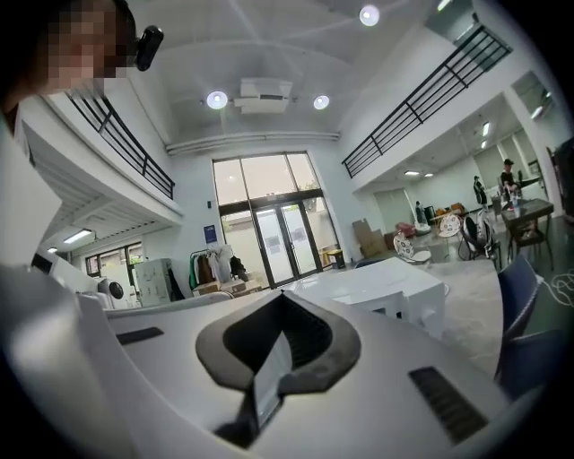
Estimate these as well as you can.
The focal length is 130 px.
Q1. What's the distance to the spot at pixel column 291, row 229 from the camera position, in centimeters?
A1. around 396.7 cm

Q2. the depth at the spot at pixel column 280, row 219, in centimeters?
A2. around 396.1 cm

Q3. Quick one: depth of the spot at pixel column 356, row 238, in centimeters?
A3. around 395.3 cm

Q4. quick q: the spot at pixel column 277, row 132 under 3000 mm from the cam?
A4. no

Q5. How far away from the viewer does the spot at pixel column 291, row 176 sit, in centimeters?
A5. around 431.6 cm

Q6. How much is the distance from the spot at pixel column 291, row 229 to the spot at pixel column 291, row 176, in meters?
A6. around 1.776 m

